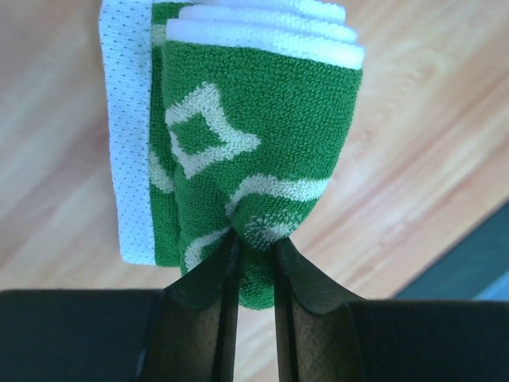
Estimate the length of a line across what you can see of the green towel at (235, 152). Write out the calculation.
Actual span ≈ 7.7 cm
Opposite edges: (147, 149), (337, 156)
Apparent span = √((337 - 147)² + (156 - 149)²) = 190 px
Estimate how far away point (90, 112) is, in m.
0.124
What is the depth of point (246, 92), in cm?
9.6
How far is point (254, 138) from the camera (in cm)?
10.4
